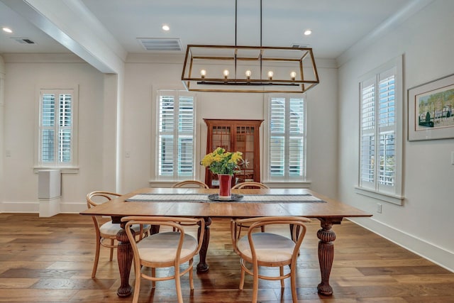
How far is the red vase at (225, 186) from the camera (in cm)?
241.4
